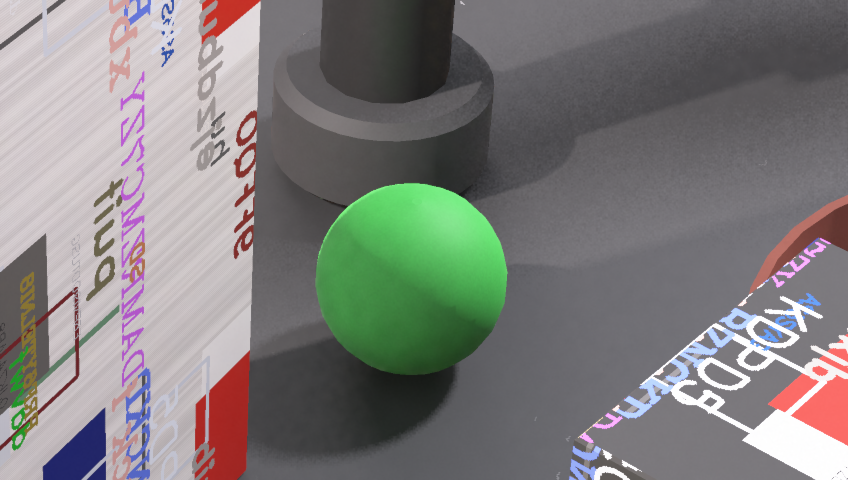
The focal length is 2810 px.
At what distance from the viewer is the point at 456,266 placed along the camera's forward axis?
80.7 centimetres

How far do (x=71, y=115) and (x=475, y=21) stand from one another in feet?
1.23

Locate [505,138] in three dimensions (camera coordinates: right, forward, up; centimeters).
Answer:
(2.7, 94.3, 3.4)

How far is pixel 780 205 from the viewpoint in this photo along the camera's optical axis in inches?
36.30

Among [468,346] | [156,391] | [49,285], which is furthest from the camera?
[468,346]

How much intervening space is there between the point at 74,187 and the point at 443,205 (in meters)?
0.18

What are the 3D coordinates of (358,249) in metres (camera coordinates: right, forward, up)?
(-0.019, 0.810, -0.003)

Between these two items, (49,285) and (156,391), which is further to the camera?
(156,391)

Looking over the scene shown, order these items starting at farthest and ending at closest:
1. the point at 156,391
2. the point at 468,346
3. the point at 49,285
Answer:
the point at 468,346
the point at 156,391
the point at 49,285

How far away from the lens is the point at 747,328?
62.2cm

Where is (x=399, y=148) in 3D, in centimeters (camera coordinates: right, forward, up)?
(-0.8, 88.6, 2.9)

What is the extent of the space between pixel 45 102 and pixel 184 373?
0.438 ft

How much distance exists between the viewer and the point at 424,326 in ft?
2.65

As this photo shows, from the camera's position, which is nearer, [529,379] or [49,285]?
[49,285]

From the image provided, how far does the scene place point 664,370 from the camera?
23.95 inches

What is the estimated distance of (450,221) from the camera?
2.666ft

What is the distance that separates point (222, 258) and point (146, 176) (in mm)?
60

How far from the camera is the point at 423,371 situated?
825 millimetres

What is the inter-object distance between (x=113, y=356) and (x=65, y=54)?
102 mm

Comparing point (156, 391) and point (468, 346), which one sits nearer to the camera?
point (156, 391)

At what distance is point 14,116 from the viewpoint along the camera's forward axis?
0.62 meters

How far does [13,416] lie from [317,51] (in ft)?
0.91

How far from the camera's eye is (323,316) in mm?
830
